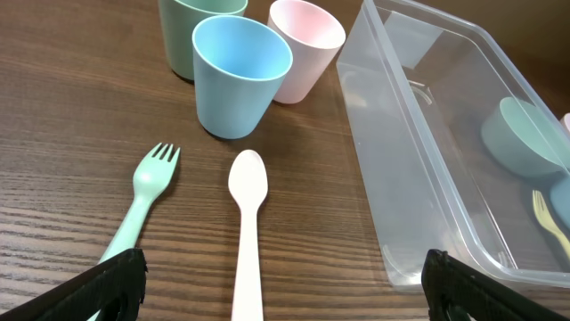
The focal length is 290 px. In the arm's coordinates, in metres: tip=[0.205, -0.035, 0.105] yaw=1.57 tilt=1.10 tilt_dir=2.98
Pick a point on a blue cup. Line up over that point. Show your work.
Blue cup: at (242, 53)
Where the gripper would land: (226, 314)
Gap right in the image: about -0.019 m (as if seen from straight overhead; perspective puts the point's pixel right of the landing spot)
Gap up in the image: about 0.199 m
Image right, in the arm's axes = (cos(yaw), sin(yaw)) = (cos(1.57), sin(1.57)) = (0.001, 1.000)
Image up, in the arm's axes = (-sin(yaw), cos(yaw)) = (-1.000, 0.001)
Move = gap right * image right + gap up * image up = -0.019 * (0.001, 1.000) + 0.199 * (-1.000, 0.001) = (-0.199, -0.019) m
New position = tip + move = (0.205, -0.035) + (-0.199, -0.019) = (0.006, -0.054) m
Length of the move = sqrt((-0.199)^2 + (-0.019)^2) = 0.200 m
Lined up before moving (within 0.02 m)? 0.200 >= 0.02, so no
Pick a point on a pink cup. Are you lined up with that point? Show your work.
Pink cup: at (305, 25)
Where the gripper would land: (226, 314)
Gap right in the image: about 0.040 m
Gap up in the image: about 0.264 m
Image right, in the arm's axes = (cos(yaw), sin(yaw)) = (cos(1.57), sin(1.57)) = (0.001, 1.000)
Image up, in the arm's axes = (-sin(yaw), cos(yaw)) = (-1.000, 0.001)
Move = gap right * image right + gap up * image up = 0.040 * (0.001, 1.000) + 0.264 * (-1.000, 0.001) = (-0.264, 0.040) m
New position = tip + move = (0.205, -0.035) + (-0.264, 0.040) = (-0.059, 0.005) m
Length of the move = sqrt((-0.264)^2 + 0.040^2) = 0.267 m
Lined up (within 0.02 m)? 0.267 >= 0.02, so no
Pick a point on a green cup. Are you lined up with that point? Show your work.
Green cup: at (183, 12)
Where the gripper would land: (226, 314)
Gap right in the image: about -0.071 m
Gap up in the image: about 0.198 m
Image right, in the arm's axes = (cos(yaw), sin(yaw)) = (cos(1.57), sin(1.57)) = (0.001, 1.000)
Image up, in the arm's axes = (-sin(yaw), cos(yaw)) = (-1.000, 0.001)
Move = gap right * image right + gap up * image up = -0.071 * (0.001, 1.000) + 0.198 * (-1.000, 0.001) = (-0.198, -0.071) m
New position = tip + move = (0.205, -0.035) + (-0.198, -0.071) = (0.007, -0.106) m
Length of the move = sqrt((-0.198)^2 + (-0.071)^2) = 0.210 m
Lined up (within 0.02 m)? 0.210 >= 0.02, so no
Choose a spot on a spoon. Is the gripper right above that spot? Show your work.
Spoon: at (248, 176)
Where the gripper would land: (226, 314)
Gap right in the image: about 0.005 m
Gap up in the image: about 0.103 m
Image right, in the arm's axes = (cos(yaw), sin(yaw)) = (cos(1.57), sin(1.57)) = (0.001, 1.000)
Image up, in the arm's axes = (-sin(yaw), cos(yaw)) = (-1.000, 0.001)
Move = gap right * image right + gap up * image up = 0.005 * (0.001, 1.000) + 0.103 * (-1.000, 0.001) = (-0.103, 0.005) m
New position = tip + move = (0.205, -0.035) + (-0.103, 0.005) = (0.102, -0.030) m
Length of the move = sqrt((-0.103)^2 + 0.005^2) = 0.103 m
Lined up (within 0.02 m)? 0.103 >= 0.02, so no
